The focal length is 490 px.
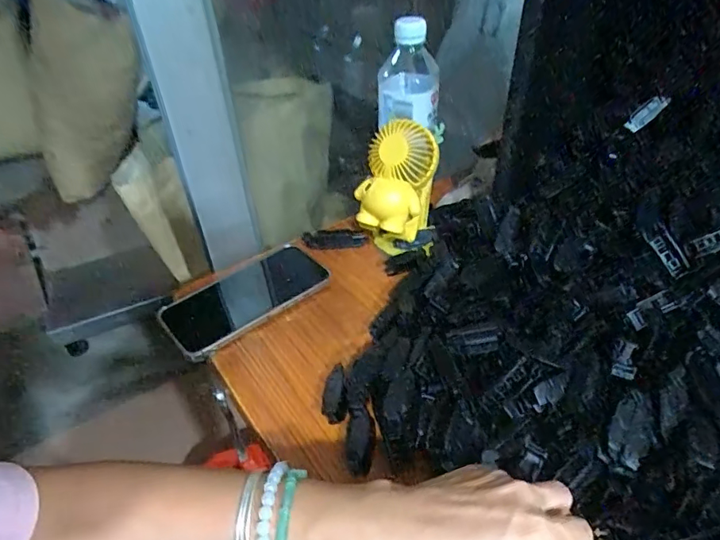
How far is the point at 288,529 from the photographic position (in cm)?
25.6

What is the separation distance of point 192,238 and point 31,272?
1.19 metres

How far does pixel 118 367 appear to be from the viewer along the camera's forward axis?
1.20m

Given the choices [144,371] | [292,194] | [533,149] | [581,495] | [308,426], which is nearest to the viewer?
[581,495]

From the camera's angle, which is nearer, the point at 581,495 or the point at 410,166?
the point at 581,495

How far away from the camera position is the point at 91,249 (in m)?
1.56

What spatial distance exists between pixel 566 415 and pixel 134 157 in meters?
0.63

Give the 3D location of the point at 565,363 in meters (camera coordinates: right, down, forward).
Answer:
(0.145, 0.066, 0.343)

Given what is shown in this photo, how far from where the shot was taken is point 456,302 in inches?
16.70

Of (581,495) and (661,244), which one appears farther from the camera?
(661,244)

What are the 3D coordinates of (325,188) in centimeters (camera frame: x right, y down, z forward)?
(-6.9, -15.8, 95.9)

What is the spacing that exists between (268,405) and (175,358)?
34.90 inches

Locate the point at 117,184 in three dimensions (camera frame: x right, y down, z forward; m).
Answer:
(-0.317, -0.111, 0.633)

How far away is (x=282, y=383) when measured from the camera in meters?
0.42

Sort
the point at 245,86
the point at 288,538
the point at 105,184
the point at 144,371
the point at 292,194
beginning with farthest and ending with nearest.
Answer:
the point at 105,184 → the point at 144,371 → the point at 292,194 → the point at 245,86 → the point at 288,538

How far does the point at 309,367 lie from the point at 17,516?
0.23m

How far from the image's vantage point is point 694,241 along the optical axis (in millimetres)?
439

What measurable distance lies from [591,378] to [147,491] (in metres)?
0.30

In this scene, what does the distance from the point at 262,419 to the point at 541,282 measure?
0.837ft

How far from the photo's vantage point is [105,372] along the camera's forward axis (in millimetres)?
1190

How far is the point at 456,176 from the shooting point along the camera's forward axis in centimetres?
67.1

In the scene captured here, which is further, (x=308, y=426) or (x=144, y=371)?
(x=144, y=371)

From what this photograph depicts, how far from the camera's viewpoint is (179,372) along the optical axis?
1.18 meters
